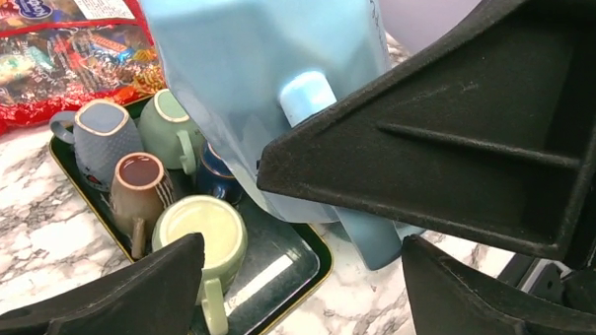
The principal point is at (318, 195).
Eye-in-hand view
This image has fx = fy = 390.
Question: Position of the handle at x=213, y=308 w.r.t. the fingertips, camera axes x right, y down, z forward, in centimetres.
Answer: (-8.7, 8.2, 19.6)

